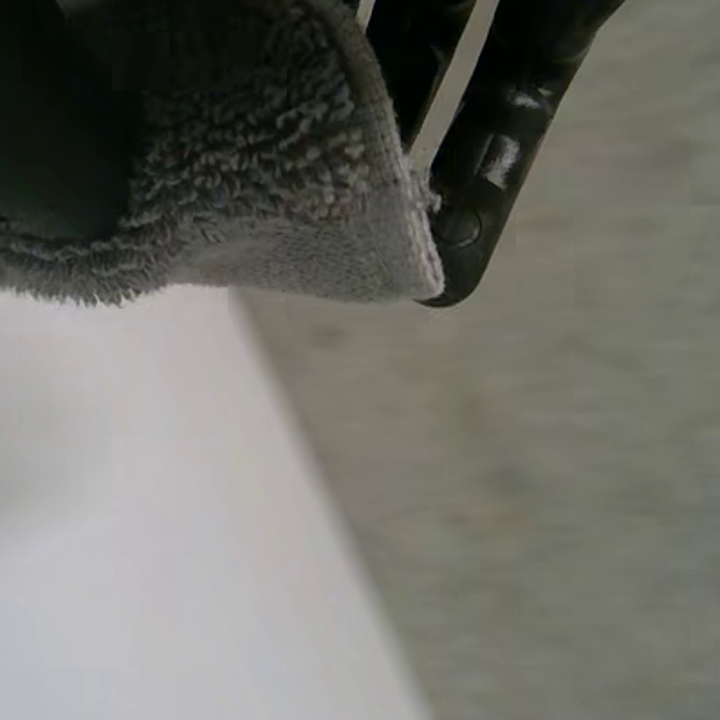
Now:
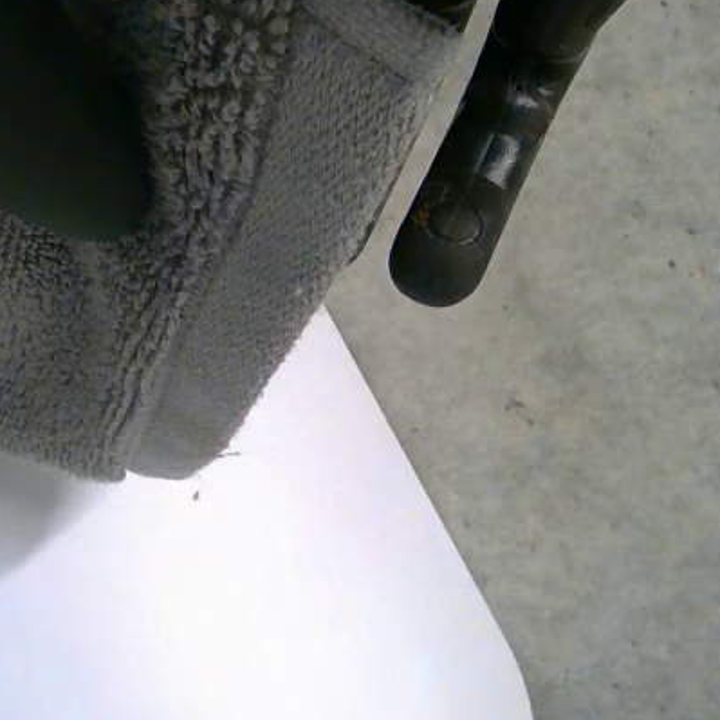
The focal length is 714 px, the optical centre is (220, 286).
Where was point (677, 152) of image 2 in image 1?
[613, 293]
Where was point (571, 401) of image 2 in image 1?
[514, 520]
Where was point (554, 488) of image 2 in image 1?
[497, 604]
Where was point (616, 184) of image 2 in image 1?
[558, 318]
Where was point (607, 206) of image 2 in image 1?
[549, 337]
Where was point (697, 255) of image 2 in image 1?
[631, 389]
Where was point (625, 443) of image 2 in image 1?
[564, 564]
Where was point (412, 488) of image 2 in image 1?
[360, 595]
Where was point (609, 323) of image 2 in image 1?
[550, 447]
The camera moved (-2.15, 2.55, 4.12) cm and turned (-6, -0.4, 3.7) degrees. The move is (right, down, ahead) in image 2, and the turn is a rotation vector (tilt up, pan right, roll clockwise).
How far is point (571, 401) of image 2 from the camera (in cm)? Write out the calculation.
Same point in image 1: (514, 520)
Lens distortion: small
Without the rotation = (514, 520) rotated by (6, 0.4, -3.7) degrees = (524, 421)
Disparity in x = 524 - 571 = -47 px
Pixels from centre = 524 - 220 = 304 px
Depth = (focal length * move right - pixels from centre * move ahead) / disparity = (714 * (-2.15) - 304 * 4.12) / (-47) = (-1535.1 - 1252.48) / (-47) = -2787.58 / (-47) = 59.3 cm
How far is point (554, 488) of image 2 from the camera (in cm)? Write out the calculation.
Same point in image 1: (497, 604)
Lens distortion: small
Without the rotation = (497, 604) rotated by (6, 0.4, -3.7) degrees = (509, 501)
Disparity in x = 509 - 554 = -45 px
Pixels from centre = 509 - 220 = 289 px
Depth = (focal length * move right - pixels from centre * move ahead) / disparity = (714 * (-2.15) - 289 * 4.12) / (-45) = (-1535.1 - 1190.68) / (-45) = -2725.78 / (-45) = 60.6 cm
